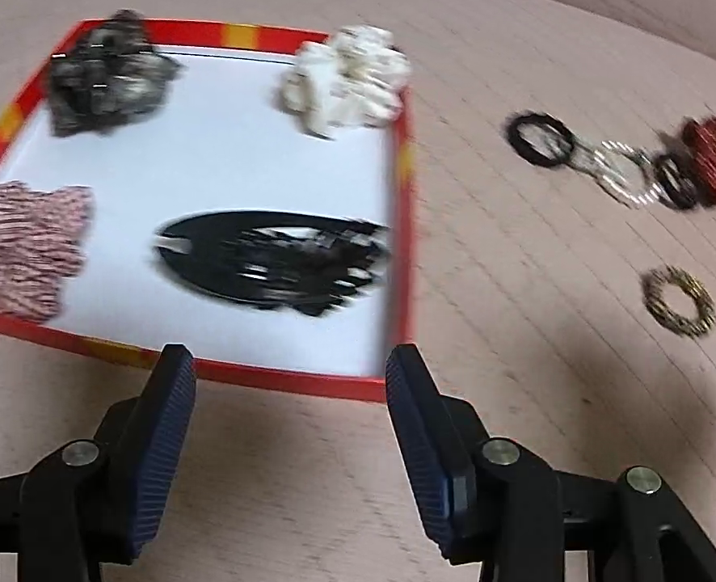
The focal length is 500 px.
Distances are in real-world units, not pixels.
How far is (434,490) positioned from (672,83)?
0.57m

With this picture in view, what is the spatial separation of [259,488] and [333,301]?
0.09m

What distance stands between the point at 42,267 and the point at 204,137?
138mm

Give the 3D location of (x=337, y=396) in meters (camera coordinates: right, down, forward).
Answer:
(-0.009, 0.049, 0.228)

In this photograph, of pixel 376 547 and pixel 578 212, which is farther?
pixel 578 212

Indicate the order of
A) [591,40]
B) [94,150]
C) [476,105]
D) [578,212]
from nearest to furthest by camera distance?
1. [94,150]
2. [578,212]
3. [476,105]
4. [591,40]

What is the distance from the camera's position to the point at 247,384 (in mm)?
224

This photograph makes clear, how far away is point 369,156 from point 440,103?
9.6cm

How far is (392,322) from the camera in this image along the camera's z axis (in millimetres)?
250

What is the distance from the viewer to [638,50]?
48.2 centimetres

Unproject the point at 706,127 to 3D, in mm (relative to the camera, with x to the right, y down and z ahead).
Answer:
(331, -135, 361)

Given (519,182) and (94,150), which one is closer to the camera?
(94,150)

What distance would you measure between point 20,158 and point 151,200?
4.36 inches

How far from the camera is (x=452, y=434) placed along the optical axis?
0.09 meters

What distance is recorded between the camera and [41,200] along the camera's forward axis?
22.5cm

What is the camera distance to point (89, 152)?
27.8 cm

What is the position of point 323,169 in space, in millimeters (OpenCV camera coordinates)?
(-21, -75, 301)

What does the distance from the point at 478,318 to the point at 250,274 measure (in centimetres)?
12.6

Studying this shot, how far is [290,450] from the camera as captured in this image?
21.4 cm

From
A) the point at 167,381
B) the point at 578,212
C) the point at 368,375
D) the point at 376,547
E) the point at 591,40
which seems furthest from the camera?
the point at 591,40

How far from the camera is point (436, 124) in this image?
349 mm

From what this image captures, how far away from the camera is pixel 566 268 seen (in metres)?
0.30

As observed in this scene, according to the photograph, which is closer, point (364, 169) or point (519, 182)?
point (364, 169)
